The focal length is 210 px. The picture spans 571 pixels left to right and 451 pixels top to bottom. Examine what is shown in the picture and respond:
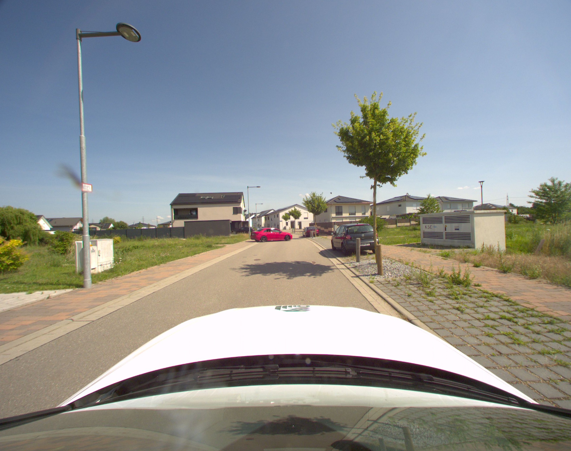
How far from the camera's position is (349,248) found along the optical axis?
963cm

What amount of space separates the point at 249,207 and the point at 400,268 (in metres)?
21.9

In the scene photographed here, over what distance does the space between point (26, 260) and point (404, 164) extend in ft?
41.7

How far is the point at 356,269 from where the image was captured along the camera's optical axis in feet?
22.4

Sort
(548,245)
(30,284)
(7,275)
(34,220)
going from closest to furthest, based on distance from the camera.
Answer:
(30,284) < (7,275) < (548,245) < (34,220)

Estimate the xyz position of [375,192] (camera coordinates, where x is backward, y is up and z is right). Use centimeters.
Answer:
(-709, 103, 284)

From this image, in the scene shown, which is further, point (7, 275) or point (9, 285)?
point (7, 275)

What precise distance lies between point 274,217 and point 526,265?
73344mm

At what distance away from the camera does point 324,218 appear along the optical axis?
48688 millimetres

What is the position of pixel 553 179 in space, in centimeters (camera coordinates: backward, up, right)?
(-2010, 413, 2483)

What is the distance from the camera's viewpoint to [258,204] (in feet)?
152

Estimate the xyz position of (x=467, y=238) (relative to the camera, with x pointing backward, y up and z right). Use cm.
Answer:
(-997, -64, 830)

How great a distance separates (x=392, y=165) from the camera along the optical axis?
21.2 ft

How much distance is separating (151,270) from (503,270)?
409 inches

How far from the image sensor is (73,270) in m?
7.71

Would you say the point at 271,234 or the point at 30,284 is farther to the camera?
the point at 271,234

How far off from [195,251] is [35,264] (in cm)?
598

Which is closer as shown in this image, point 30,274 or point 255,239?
point 30,274

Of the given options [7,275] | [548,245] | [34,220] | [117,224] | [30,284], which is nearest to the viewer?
[30,284]

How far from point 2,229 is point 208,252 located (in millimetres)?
40610

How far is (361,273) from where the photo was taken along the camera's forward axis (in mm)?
6331

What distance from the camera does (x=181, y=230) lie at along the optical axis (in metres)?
39.6

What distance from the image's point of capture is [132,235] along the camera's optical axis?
126 feet
